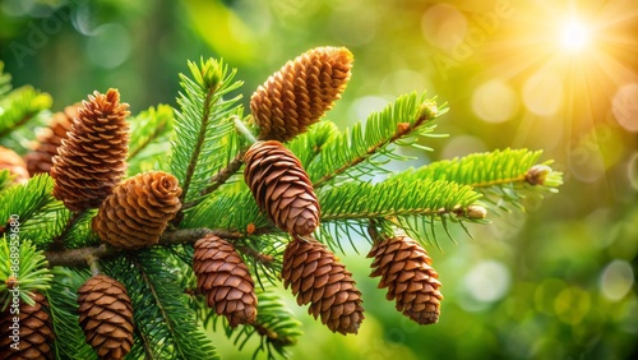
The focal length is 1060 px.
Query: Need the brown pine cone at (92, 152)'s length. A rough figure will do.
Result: 71 mm
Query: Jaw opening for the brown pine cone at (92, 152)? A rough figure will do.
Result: 37 mm
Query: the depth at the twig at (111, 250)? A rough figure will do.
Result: 612 mm
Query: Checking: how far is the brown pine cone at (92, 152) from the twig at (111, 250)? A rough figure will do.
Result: 60 mm
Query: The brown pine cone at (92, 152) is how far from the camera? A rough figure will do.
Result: 593 mm
